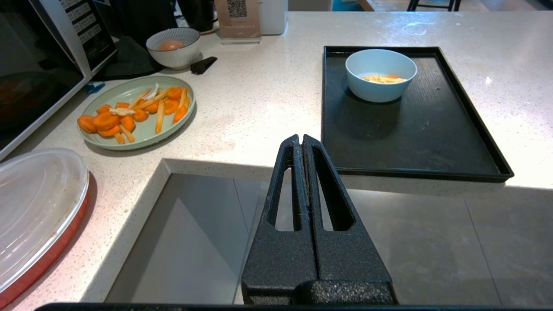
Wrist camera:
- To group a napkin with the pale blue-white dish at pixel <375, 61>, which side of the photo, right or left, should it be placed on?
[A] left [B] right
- B
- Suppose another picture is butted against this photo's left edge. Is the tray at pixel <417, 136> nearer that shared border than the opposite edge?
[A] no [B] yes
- A
